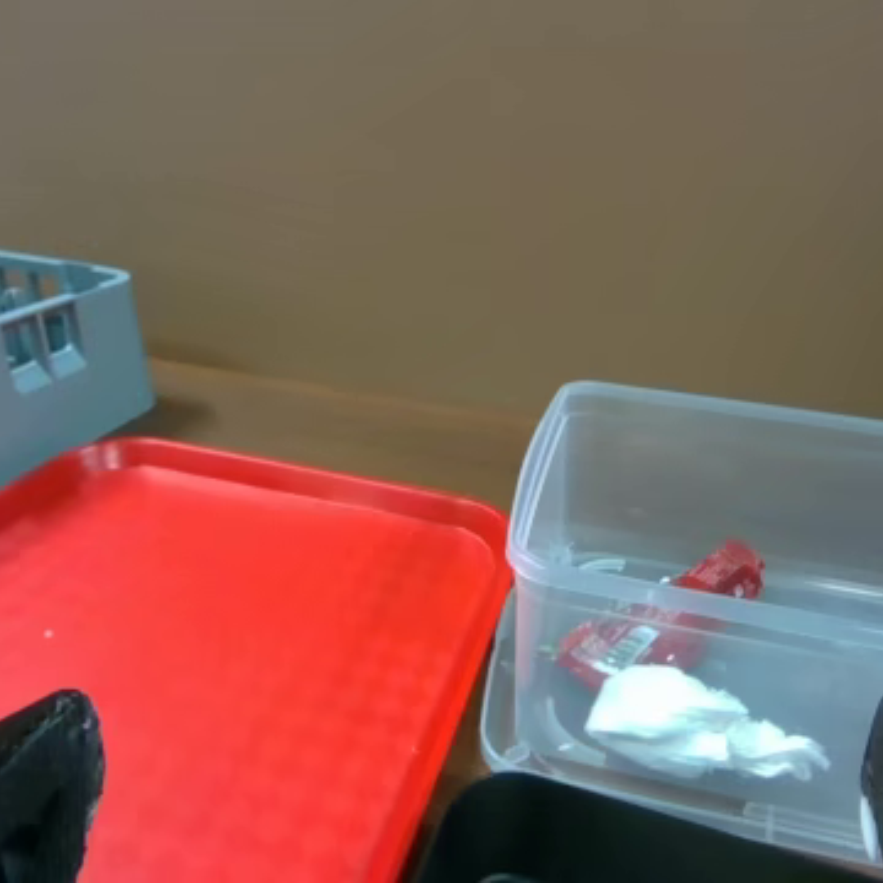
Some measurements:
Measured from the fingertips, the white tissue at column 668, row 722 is 223 millimetres away.
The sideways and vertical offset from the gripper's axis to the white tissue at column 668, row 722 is 68 millimetres right and 147 millimetres down.
